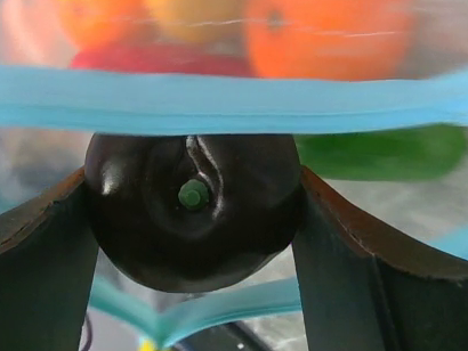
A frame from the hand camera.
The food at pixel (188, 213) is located 1.4 inches from the end effector's fingertips.
